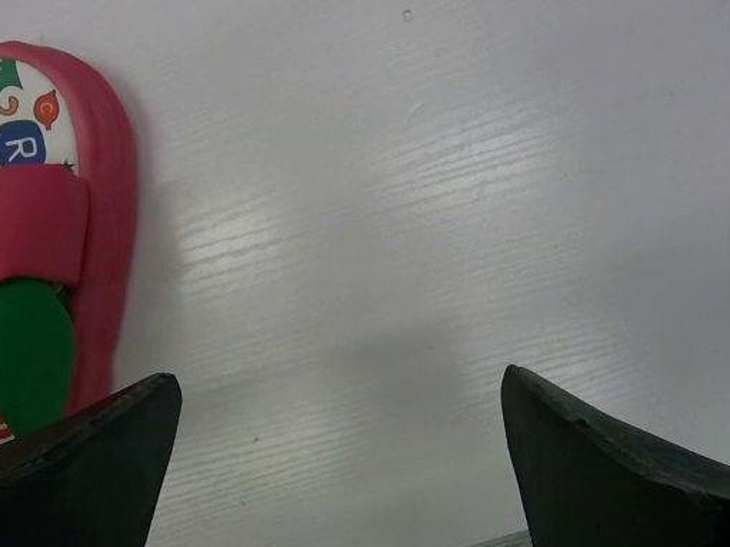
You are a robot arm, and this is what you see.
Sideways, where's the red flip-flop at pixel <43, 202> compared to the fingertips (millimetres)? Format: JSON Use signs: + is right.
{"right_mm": -107}

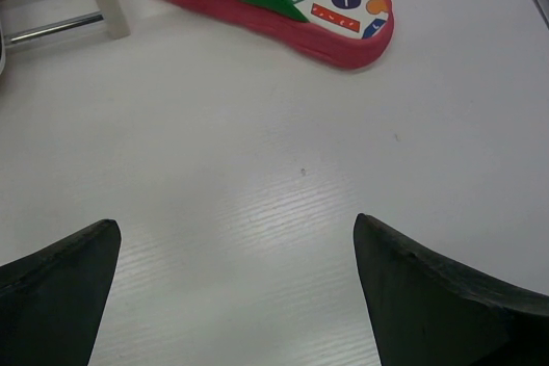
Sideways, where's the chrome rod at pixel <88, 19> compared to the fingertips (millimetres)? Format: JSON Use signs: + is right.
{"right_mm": -138}

